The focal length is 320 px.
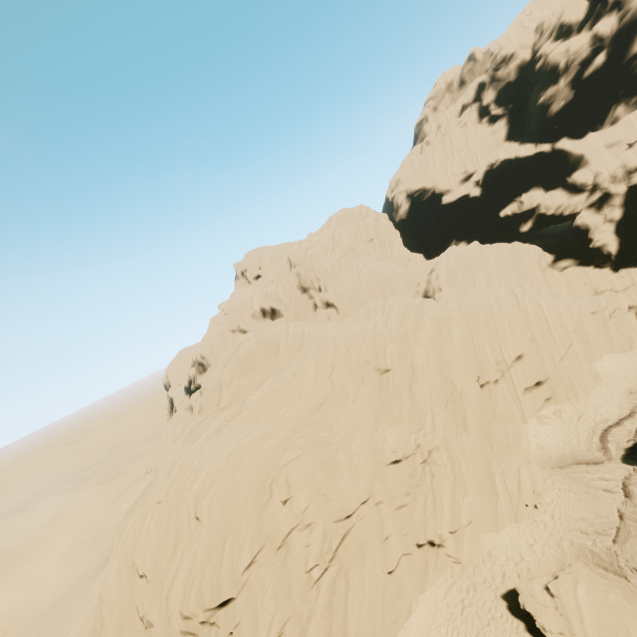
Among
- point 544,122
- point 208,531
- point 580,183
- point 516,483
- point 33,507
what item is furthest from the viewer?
point 33,507

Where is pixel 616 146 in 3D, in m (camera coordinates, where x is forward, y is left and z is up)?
(33.12, -31.00, 17.86)

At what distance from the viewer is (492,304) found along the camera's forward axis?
96.1ft

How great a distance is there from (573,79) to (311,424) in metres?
45.6

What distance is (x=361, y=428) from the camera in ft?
74.4

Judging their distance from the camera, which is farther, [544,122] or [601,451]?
[544,122]

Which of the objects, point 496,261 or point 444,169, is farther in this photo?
point 444,169

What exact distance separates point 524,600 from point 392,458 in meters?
8.34

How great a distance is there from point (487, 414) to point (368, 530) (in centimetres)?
1398

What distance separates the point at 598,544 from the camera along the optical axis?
629 inches

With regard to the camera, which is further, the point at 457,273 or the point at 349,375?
the point at 457,273

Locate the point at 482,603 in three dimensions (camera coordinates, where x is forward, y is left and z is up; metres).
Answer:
(15.76, -8.10, -14.11)

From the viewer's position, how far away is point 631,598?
13.4 meters

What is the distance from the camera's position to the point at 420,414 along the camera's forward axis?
74.7ft

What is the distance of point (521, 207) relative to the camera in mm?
40469

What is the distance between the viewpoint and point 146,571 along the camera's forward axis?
1570cm

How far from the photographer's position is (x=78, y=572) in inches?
1128

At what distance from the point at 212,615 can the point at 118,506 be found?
31998mm

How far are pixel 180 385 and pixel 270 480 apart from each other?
50.0m

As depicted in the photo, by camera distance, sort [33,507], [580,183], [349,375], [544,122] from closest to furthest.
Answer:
[349,375] < [580,183] < [544,122] < [33,507]

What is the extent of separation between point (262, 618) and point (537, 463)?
19710mm

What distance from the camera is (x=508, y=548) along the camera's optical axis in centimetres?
1759

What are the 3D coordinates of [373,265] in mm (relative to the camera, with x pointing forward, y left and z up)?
(40719, -7062, 6808)
